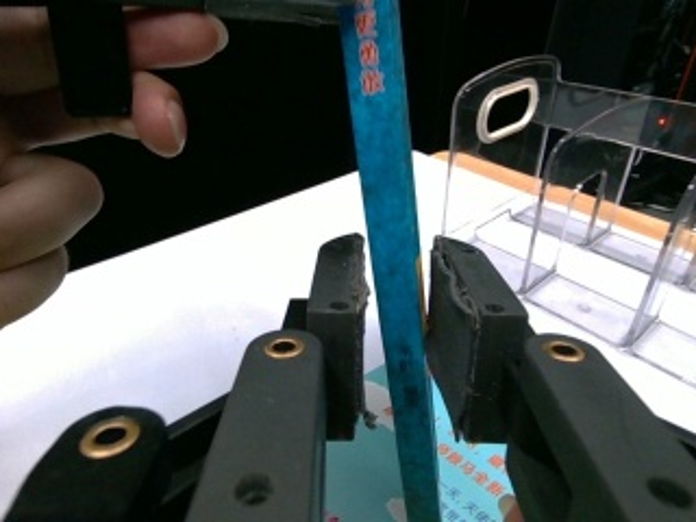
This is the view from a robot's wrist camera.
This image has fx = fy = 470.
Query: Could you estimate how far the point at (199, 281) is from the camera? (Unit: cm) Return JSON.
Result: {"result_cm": 39.6}
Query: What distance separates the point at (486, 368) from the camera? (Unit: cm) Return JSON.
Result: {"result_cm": 7.8}
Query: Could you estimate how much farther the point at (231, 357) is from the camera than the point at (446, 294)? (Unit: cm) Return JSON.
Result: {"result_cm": 23.1}
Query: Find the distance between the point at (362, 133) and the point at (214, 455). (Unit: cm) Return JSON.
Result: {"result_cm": 5.7}
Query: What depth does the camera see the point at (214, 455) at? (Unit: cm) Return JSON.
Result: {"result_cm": 5.1}
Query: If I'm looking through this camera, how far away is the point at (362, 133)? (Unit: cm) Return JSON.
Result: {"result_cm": 8.4}
